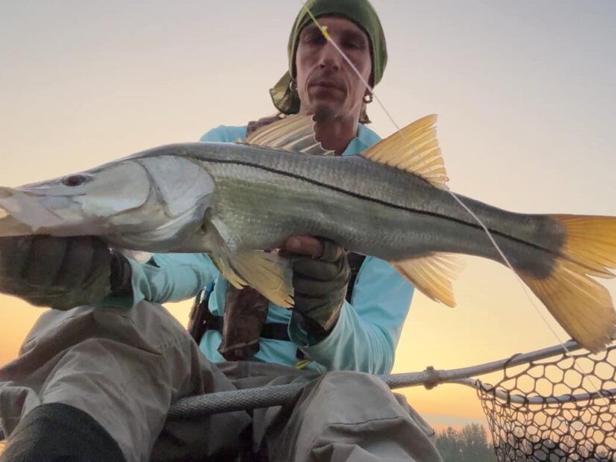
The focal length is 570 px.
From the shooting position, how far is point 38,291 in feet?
6.97

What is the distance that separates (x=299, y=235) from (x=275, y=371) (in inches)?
40.3

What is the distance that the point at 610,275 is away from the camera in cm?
250

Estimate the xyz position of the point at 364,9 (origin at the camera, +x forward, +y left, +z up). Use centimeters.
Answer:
(431, -43, 167)

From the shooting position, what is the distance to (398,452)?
6.36ft

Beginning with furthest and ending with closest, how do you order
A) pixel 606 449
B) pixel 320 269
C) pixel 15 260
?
1. pixel 606 449
2. pixel 320 269
3. pixel 15 260

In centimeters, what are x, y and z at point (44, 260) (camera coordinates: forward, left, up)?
(203, 93, -11)

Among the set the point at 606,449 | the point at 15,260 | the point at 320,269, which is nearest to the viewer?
the point at 15,260

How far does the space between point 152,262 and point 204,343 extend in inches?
29.8

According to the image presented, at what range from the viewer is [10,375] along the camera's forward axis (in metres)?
2.24

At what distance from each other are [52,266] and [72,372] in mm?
389

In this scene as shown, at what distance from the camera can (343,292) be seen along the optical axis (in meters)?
2.64

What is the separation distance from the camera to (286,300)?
93.1 inches

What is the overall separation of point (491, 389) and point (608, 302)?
1332 mm

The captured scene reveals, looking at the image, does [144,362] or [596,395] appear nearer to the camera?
[144,362]

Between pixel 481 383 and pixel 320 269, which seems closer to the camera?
pixel 320 269

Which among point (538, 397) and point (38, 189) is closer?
point (38, 189)

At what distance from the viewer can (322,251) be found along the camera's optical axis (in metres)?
2.44

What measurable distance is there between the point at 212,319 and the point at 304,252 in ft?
4.40

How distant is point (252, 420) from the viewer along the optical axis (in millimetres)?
2864

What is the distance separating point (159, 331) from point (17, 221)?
2.53ft

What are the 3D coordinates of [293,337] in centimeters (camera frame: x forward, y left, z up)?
(285, 7, -53)

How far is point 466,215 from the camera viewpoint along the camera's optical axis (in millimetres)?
2615
